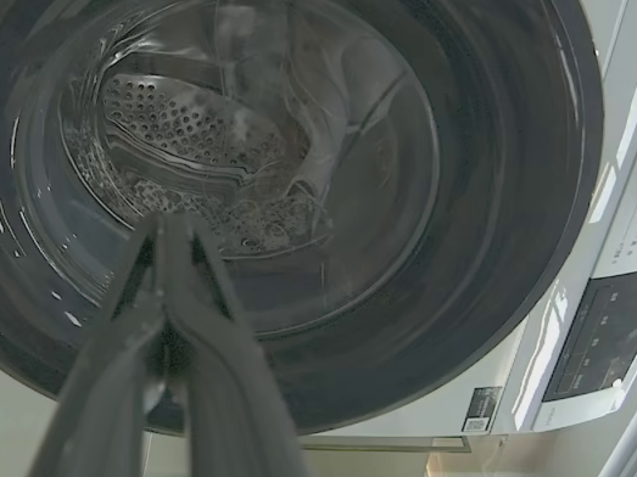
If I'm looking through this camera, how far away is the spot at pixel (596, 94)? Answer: around 15 inches
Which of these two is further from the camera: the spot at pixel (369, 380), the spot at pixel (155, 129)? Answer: the spot at pixel (369, 380)
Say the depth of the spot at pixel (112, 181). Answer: around 18 inches
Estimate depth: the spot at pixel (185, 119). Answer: around 17 inches
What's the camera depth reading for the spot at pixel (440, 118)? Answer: around 16 inches
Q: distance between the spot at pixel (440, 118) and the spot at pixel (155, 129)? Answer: around 8 inches
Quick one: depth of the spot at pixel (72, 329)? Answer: around 19 inches
